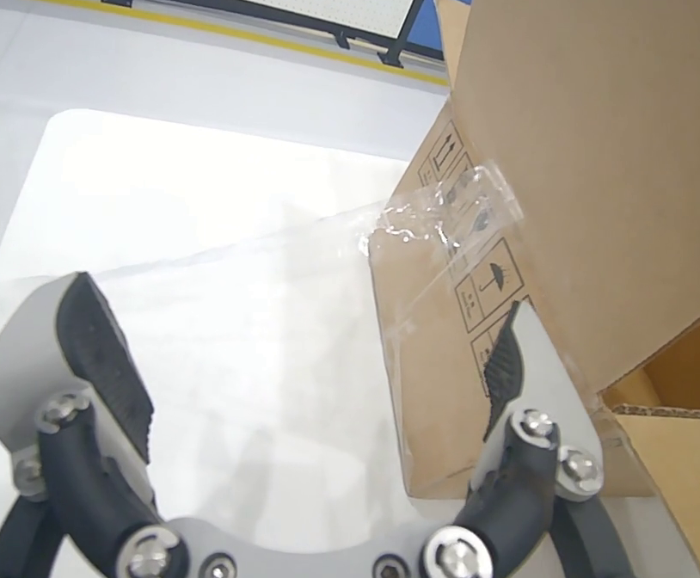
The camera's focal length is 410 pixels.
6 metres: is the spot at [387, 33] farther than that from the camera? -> no
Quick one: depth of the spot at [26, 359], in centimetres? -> Roughly 7.6 centimetres.
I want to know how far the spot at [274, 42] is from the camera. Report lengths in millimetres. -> Close to 2073 millimetres.
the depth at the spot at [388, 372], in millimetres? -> I'd estimate 331 millimetres.
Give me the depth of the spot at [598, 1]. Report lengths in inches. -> Around 5.3 inches.
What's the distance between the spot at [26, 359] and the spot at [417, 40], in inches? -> Best guess: 109.8 inches.
